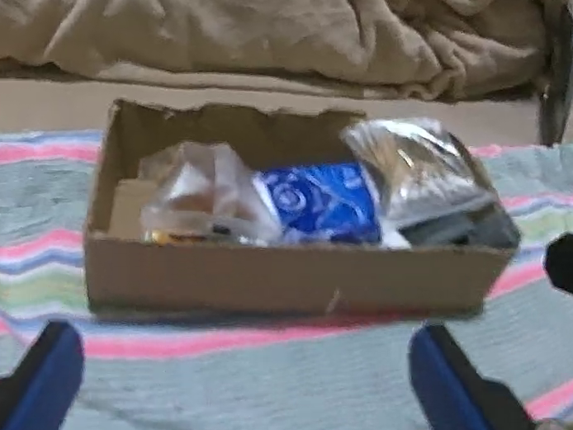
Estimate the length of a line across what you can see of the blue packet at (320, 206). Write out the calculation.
Actual span ≈ 6.0 cm
Endpoints: (274, 212), (376, 201)
Span in pixels = √((376 - 274)² + (212 - 201)²) = 103 px
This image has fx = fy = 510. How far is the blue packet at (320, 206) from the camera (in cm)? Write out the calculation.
Depth = focal length · actual span / span in pixels = 510 · 6.0 / 103 = 29.7 cm
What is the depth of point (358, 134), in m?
0.328
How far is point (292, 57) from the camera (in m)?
0.529
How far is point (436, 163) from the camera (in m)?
0.306
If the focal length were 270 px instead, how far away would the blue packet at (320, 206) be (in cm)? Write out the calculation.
Depth = focal length · actual span / span in pixels = 270 · 6.0 / 103 = 15.7 cm
